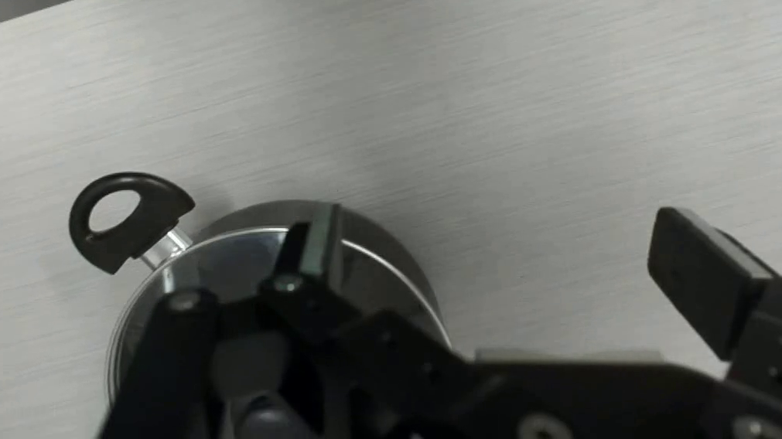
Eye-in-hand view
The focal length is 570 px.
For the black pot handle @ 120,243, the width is 7.8 cm.
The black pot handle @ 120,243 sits 38.8 cm from the camera.
